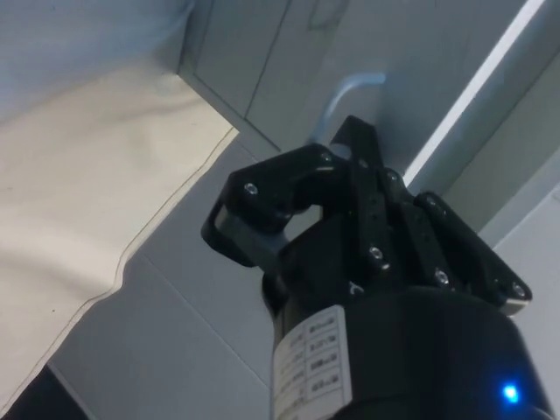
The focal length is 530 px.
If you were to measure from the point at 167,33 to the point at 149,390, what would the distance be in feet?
3.71

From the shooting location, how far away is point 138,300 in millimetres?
1443

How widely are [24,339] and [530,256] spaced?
3.340 ft

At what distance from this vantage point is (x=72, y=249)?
2.083 ft

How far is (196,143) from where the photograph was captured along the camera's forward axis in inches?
26.66

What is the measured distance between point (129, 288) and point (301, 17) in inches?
45.94

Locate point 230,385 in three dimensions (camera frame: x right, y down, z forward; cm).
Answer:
(-12.9, 41.6, 134.0)

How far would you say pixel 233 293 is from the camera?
4.478ft

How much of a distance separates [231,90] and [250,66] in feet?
0.12

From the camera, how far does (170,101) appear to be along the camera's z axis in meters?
0.57

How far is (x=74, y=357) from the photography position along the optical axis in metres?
1.49

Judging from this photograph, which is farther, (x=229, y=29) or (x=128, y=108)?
(x=128, y=108)

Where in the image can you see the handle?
(360, 79)

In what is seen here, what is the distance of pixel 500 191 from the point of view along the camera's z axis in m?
0.38

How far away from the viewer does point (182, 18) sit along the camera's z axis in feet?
1.63

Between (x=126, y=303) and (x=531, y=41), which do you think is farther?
(x=126, y=303)

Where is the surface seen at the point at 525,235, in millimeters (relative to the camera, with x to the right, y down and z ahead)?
(544, 36, 1199)

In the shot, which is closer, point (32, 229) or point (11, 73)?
point (11, 73)
